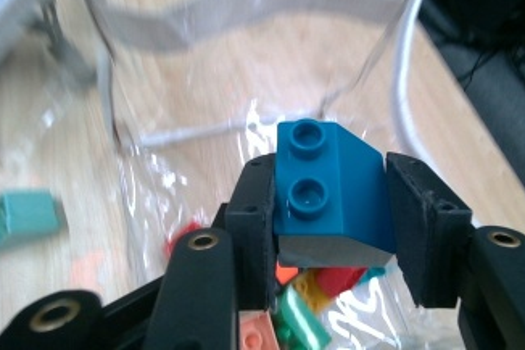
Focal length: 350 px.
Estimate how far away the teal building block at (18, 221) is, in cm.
23.8
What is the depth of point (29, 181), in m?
0.267
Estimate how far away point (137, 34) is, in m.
0.157
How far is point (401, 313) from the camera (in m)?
0.300
